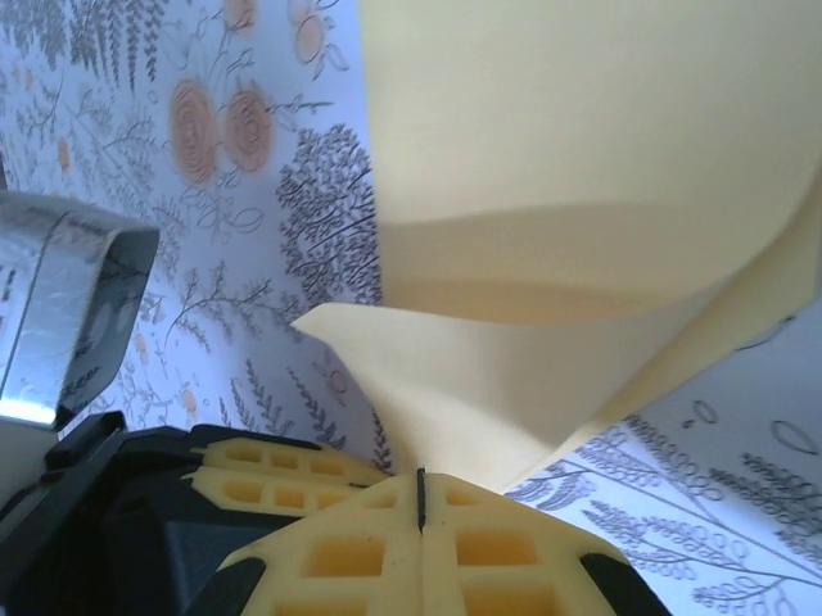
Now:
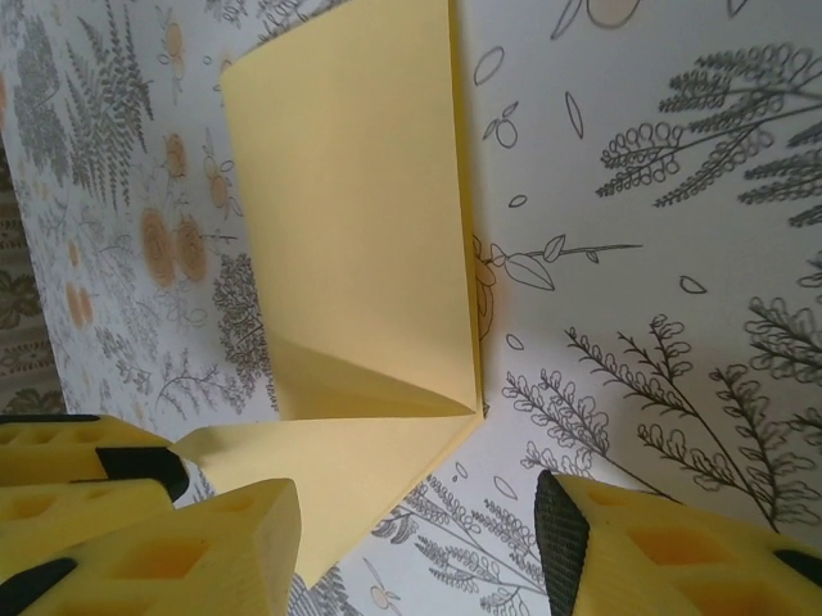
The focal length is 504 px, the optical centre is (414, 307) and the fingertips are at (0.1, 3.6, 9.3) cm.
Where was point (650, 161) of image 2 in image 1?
out of view
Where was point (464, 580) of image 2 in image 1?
[668, 562]
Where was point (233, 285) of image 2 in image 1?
[314, 171]
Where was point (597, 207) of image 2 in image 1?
out of view
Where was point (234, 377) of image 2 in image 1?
[296, 296]
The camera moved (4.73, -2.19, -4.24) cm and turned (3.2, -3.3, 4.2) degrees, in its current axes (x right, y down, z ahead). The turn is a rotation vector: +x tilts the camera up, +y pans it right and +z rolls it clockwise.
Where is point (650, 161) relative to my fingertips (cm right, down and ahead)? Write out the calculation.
Same point in image 1: out of view, so can't triangulate
Depth by eye ~ 8.2 cm
Right of the camera = (x - centre x) * depth / focal length = (650 - 414) * 8.2 / 504 = 3.8 cm
Down from the camera = (y - centre y) * depth / focal length = (161 - 307) * 8.2 / 504 = -2.4 cm
From the fingertips = (right, down, depth) - fingertips = (3.8, -2.4, 8.2) - (0.1, 3.6, 9.3) = (3.7, -6.0, -1.1) cm
Would the fingertips close on that exact spot? no
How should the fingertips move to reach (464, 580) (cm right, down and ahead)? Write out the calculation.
Same point in image 1: (668, 562)
Lens distortion: small
Corrected for the turn = (668, 562) rotated by (-3.2, 3.3, -4.2) degrees = (735, 586)
Disparity in x = 735 - 464 = 271 px
Pixels from centre = 735 - 414 = 321 px
Depth = (focal length * move right - pixels from centre * move ahead) / disparity = (504 * 4.73 - 321 * (-4.24)) / 271 = (2383.92 - (-1361.04)) / 271 = 3744.96 / 271 = 13.8 cm
Right of the camera = (x - centre x) * depth / focal length = (464 - 414) * 13.8 / 504 = 1.4 cm
Down from the camera = (y - centre y) * depth / focal length = (580 - 307) * 13.8 / 504 = 7.5 cm
From the fingertips = (right, down, depth) - fingertips = (1.4, 7.5, 13.8) - (0.1, 3.6, 9.3) = (1.3, 3.9, 4.5) cm
Would the fingertips close on that exact spot? no
